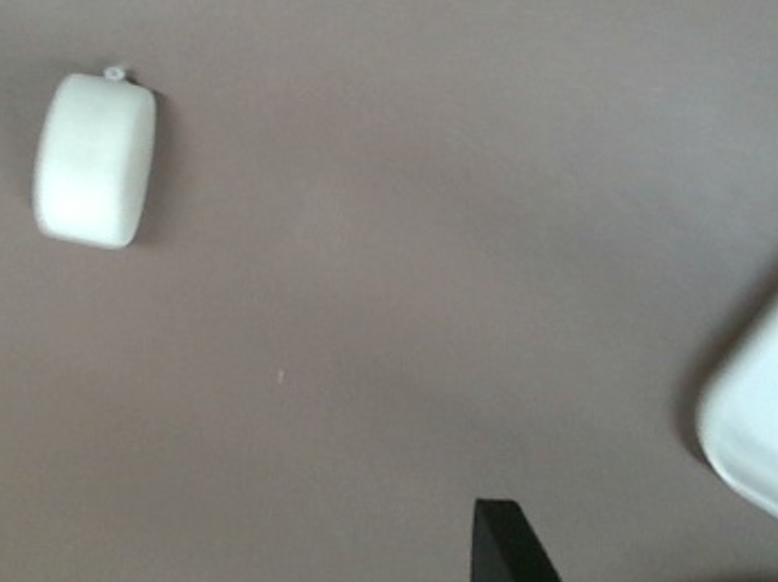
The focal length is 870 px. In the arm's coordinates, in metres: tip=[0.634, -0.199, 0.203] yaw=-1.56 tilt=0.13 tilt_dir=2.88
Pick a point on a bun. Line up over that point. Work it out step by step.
Bun: pixel (95, 160)
Where the gripper would land: (261, 272)
Error right in the image ≈ -0.056 m
Error up in the image ≈ 0.053 m
Image right, in the arm's axes = (cos(yaw), sin(yaw)) = (cos(-1.56), sin(-1.56)) = (0.011, -1.000)
Image up, in the arm's axes = (-sin(yaw), cos(yaw)) = (1.000, 0.011)
Move = error right × image right + error up × image up = -0.056 × (0.011, -1.000) + 0.053 × (1.000, 0.011) = (0.052, 0.057) m
New position = tip + move = (0.634, -0.199) + (0.052, 0.057) = (0.686, -0.142) m
Distance to move = √(0.052² + 0.057²) = 0.077 m
Lined up before the move (within 0.02 m)? 0.077 ≥ 0.02, so no
